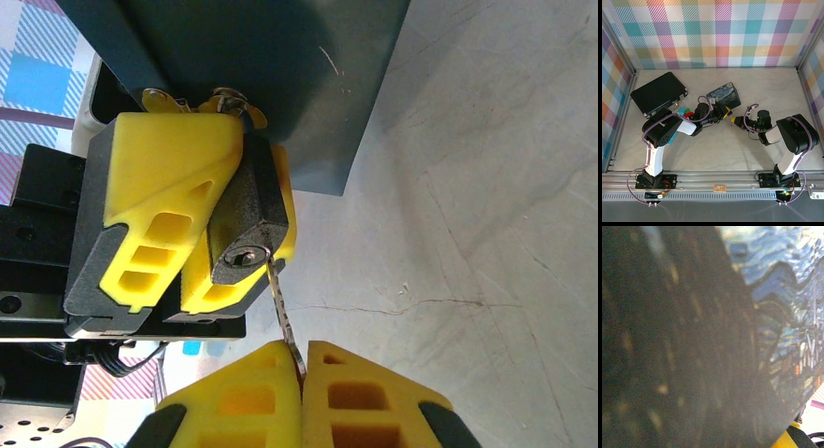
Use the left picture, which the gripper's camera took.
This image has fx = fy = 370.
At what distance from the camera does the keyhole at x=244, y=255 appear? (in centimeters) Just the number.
9.5
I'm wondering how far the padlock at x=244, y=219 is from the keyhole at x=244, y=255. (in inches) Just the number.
0.4
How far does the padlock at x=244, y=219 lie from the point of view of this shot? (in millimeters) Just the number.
88
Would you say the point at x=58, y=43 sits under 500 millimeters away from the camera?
nope
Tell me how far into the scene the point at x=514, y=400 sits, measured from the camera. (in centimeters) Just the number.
10.4
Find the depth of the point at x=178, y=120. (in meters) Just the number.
0.094
